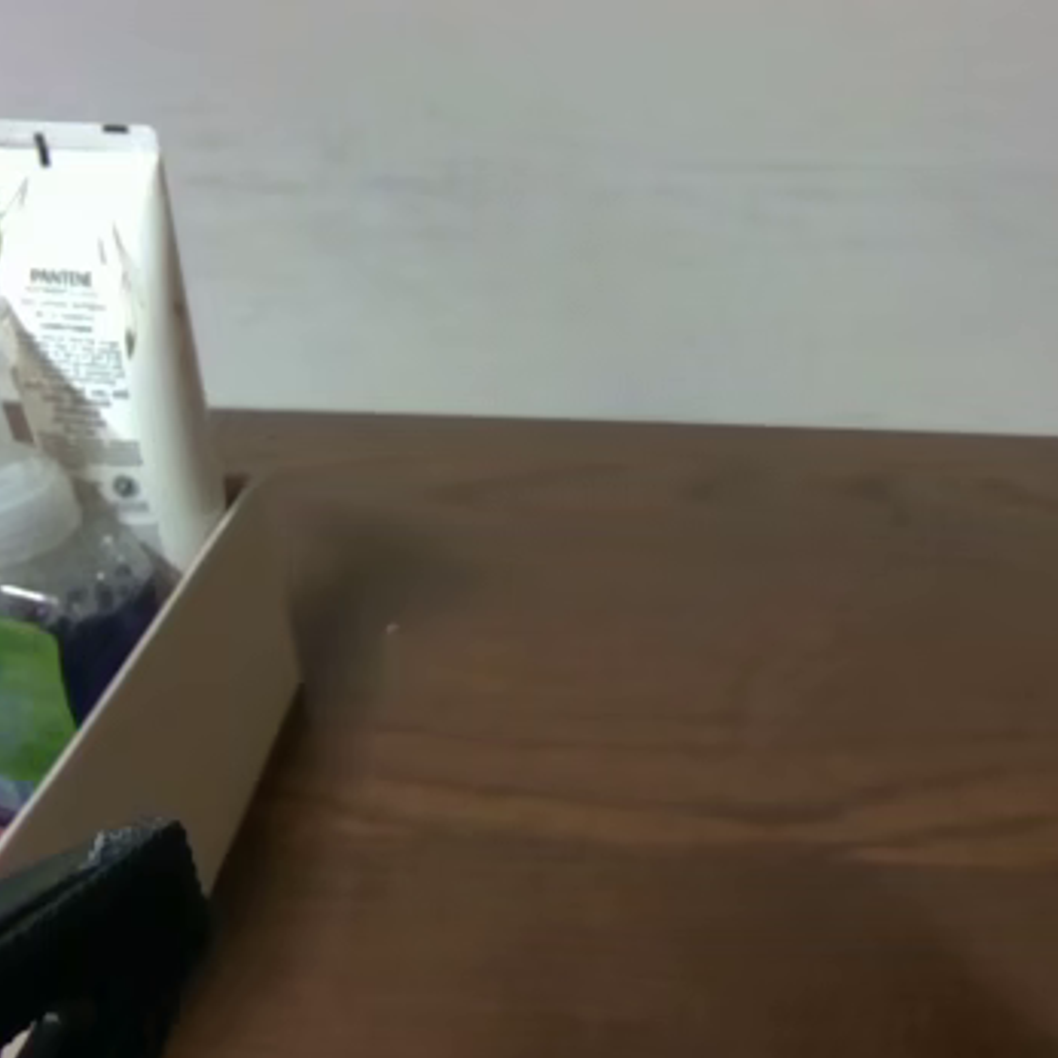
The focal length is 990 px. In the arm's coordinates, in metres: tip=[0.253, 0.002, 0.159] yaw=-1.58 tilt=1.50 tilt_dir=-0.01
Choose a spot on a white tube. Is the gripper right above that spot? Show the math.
White tube: at (53, 184)
Going straight down, the gripper lands: below the picture
Error right in the picture ~ -0.171 m
Error up in the picture ~ 0.223 m
Picture right, in the arm's axes = (cos(yaw), sin(yaw)) = (cos(-1.58), sin(-1.58)) = (-0.009, -1.000)
Picture up, in the arm's axes = (-sin(yaw), cos(yaw)) = (1.000, -0.009)
Move = error right * picture right + error up * picture up = -0.171 * (-0.009, -1.000) + 0.223 * (1.000, -0.009) = (0.225, 0.169) m
Goal = tip + move = (0.253, 0.002) + (0.225, 0.169) = (0.478, 0.171) m
Distance to move = sqrt(0.225**2 + 0.169**2) = 0.281 m
Lined up (within 0.02 m)? 0.281 >= 0.02, so no
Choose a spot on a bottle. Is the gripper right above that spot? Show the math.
Bottle: at (13, 577)
Going straight down, the gripper lands: below the picture
Error right in the picture ~ -0.181 m
Error up in the picture ~ 0.164 m
Picture right, in the arm's axes = (cos(yaw), sin(yaw)) = (cos(-1.58), sin(-1.58)) = (-0.009, -1.000)
Picture up, in the arm's axes = (-sin(yaw), cos(yaw)) = (1.000, -0.009)
Move = error right * picture right + error up * picture up = -0.181 * (-0.009, -1.000) + 0.164 * (1.000, -0.009) = (0.166, 0.180) m
Goal = tip + move = (0.253, 0.002) + (0.166, 0.180) = (0.419, 0.182) m
Distance to move = sqrt(0.166**2 + 0.180**2) = 0.245 m
Lined up (within 0.02 m)? 0.245 >= 0.02, so no
